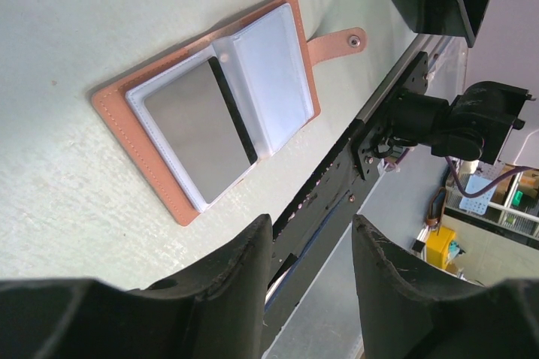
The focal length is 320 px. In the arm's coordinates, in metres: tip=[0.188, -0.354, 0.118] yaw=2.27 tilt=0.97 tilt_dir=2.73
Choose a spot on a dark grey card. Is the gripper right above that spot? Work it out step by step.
Dark grey card: pixel (193, 135)
Where the gripper would land: (184, 163)
Error right in the picture ≈ 0.009 m
Error up in the picture ≈ 0.016 m
Picture right, in the arm's axes = (cos(yaw), sin(yaw)) = (cos(2.27), sin(2.27)) = (-0.644, 0.765)
Picture up, in the arm's axes = (-sin(yaw), cos(yaw)) = (-0.765, -0.644)
Move = error right × picture right + error up × picture up = 0.009 × (-0.644, 0.765) + 0.016 × (-0.765, -0.644) = (-0.018, -0.003) m
Target = tip + move = (0.188, -0.354) + (-0.018, -0.003) = (0.170, -0.357) m
Distance to move = √((-0.018)² + (-0.003)²) = 0.018 m
Lined up (within 0.02 m)? 0.018 < 0.02, so yes
